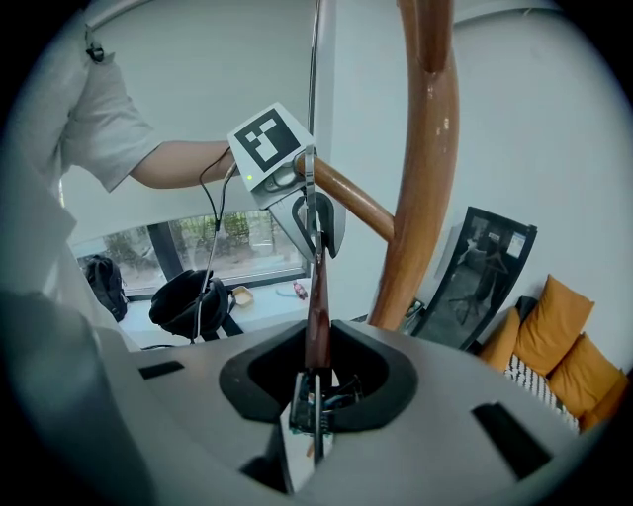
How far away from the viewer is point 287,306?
847 millimetres

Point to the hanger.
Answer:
(317, 317)

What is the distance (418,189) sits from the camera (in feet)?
0.231

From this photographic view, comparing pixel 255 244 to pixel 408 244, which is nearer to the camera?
pixel 408 244

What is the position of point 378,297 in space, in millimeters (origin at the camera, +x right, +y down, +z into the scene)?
(47, 39, 113)

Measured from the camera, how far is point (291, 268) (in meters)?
1.156

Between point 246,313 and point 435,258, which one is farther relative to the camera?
point 435,258

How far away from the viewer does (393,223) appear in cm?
8.9

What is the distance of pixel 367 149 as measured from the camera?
0.597 m

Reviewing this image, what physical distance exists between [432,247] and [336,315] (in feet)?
3.377

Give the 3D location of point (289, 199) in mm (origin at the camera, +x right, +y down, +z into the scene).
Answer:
(-40, -64, 181)

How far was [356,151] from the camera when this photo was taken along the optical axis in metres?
0.585

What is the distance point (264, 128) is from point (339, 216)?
0.449ft

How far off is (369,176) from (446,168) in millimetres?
693

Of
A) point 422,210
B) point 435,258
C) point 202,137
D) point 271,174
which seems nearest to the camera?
point 422,210

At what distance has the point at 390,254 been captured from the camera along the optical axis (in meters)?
0.095

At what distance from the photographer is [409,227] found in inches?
3.16

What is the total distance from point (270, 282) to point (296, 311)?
12.84 inches
